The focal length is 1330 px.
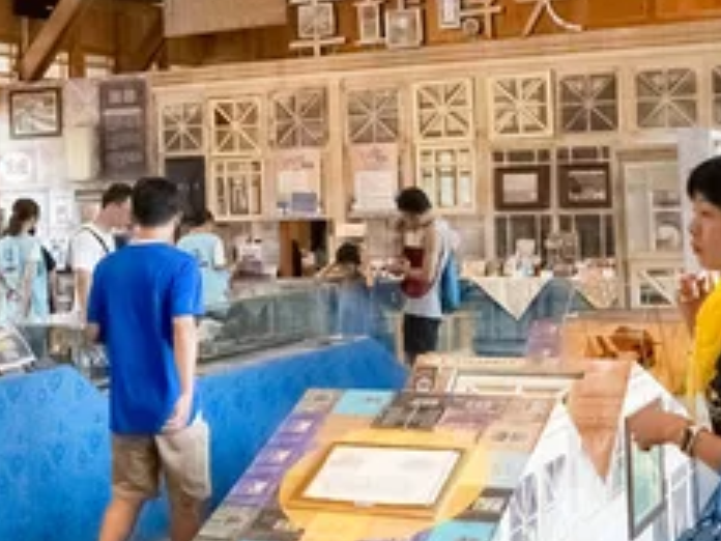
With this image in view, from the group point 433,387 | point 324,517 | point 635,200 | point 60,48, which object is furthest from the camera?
point 60,48

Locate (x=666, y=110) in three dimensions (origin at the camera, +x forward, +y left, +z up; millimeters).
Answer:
(11891, -2645, 1407)

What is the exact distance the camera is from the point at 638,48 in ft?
39.2

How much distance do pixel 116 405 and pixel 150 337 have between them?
0.27 m

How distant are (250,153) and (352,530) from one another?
10.1m

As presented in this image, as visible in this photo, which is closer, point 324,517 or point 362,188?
point 324,517

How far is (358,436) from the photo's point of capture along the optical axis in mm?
4165

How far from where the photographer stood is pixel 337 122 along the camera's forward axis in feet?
43.0

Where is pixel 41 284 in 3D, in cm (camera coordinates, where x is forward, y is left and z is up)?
(922, 224, -10)

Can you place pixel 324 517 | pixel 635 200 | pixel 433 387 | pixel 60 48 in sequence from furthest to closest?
pixel 60 48, pixel 635 200, pixel 433 387, pixel 324 517

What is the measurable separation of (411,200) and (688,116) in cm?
501

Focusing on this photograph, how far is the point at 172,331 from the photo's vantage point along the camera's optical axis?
14.4ft

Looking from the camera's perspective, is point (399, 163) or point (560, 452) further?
point (399, 163)

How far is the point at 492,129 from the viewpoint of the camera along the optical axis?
12.5 m

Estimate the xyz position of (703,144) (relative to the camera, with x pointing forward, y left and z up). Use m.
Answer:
(9.21, -2.29, 0.86)

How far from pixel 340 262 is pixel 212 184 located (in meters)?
4.66

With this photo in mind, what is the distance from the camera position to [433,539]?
11.7 feet

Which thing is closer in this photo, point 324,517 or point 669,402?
point 324,517

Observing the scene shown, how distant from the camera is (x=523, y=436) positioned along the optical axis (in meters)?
3.91

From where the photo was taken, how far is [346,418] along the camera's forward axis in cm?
430

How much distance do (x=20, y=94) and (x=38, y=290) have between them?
5234mm

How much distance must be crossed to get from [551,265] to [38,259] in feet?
15.7

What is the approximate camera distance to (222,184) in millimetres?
13710
